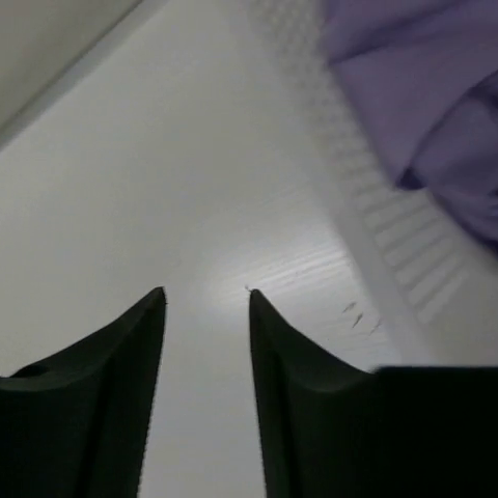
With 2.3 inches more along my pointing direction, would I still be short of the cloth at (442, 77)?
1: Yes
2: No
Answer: 1
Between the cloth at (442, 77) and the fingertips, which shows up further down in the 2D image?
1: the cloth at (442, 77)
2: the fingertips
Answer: 2
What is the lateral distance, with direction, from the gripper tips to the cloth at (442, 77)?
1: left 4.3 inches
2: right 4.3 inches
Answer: 2
